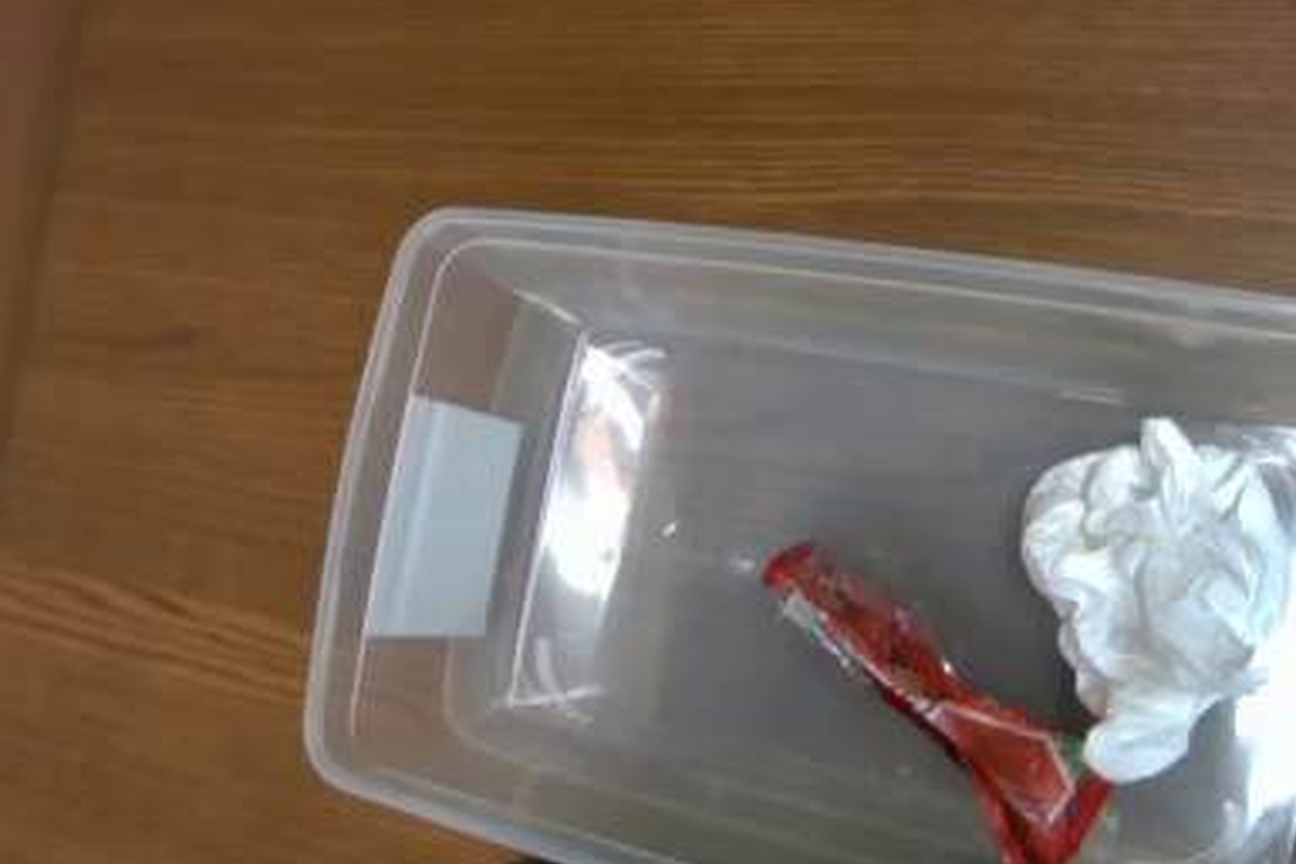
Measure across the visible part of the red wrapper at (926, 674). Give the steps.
Actual size ≈ 12.8 cm
Edge pixels: (819, 550), (1077, 849)
Size in pixels = √((1077 − 819)² + (849 − 550)²) = 395 px
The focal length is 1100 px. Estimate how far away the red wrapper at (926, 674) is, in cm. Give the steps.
Depth = focal length × actual size / size in pixels = 1100 × 12.8 / 395 = 35.6 cm
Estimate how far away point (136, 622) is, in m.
0.508
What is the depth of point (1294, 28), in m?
0.370
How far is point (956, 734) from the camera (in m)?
0.349
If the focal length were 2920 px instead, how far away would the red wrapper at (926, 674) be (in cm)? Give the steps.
Depth = focal length × actual size / size in pixels = 2920 × 12.8 / 395 = 94.6 cm
